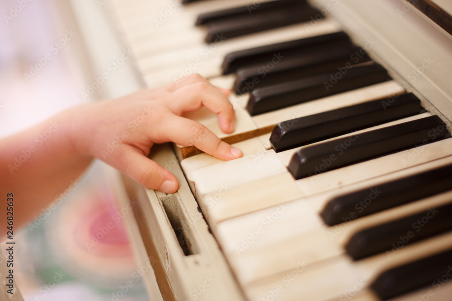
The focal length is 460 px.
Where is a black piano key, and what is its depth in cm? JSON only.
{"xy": [341, 121], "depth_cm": 23.8}
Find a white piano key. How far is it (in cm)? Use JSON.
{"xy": [259, 165], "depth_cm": 22.6}
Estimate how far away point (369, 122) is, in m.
0.242
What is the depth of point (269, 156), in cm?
23.0
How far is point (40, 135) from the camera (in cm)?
29.2
